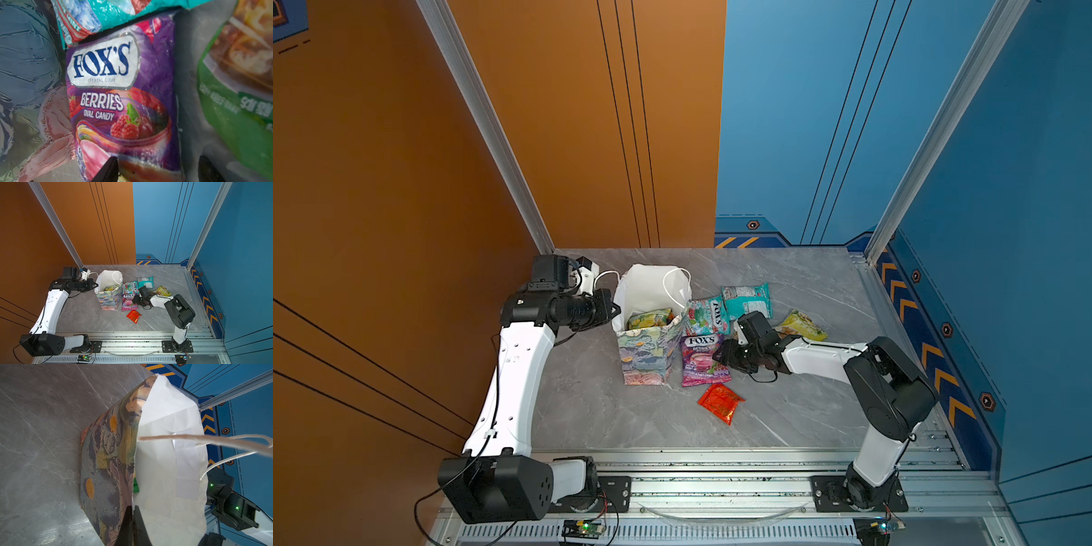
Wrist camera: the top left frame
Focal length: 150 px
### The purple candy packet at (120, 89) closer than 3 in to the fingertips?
yes

